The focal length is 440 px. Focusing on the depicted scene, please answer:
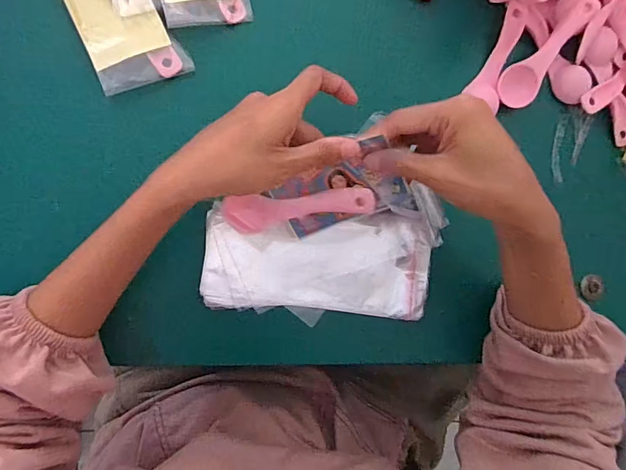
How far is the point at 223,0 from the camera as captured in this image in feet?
1.16

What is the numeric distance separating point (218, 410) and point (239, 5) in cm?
36.5

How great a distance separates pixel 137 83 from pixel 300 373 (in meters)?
0.32

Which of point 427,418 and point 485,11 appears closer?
point 485,11

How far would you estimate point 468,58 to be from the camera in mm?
407

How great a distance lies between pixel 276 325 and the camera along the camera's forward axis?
0.52 meters

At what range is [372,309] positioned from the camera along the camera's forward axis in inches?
14.67

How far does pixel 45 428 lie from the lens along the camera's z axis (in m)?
0.28

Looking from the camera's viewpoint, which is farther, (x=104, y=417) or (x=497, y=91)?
(x=104, y=417)

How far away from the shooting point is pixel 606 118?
1.393 ft

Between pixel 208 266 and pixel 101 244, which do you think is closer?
pixel 101 244

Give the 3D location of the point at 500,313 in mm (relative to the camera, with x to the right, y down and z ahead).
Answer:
(147, 62, 354)

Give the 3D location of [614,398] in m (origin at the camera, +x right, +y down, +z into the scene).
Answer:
(0.221, 0.121, 0.333)

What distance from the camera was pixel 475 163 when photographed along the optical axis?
0.883ft

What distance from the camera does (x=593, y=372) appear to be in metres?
0.31

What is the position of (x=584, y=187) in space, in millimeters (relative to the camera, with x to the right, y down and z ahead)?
(244, -43, 409)

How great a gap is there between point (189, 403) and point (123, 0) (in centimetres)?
35.7

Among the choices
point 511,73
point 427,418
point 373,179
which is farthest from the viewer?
point 427,418

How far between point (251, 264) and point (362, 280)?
0.312 feet

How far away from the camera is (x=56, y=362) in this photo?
0.897 feet

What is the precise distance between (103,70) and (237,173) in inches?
5.99

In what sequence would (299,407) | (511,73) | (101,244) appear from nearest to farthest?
(101,244) → (511,73) → (299,407)

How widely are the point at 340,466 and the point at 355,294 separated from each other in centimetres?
14.2
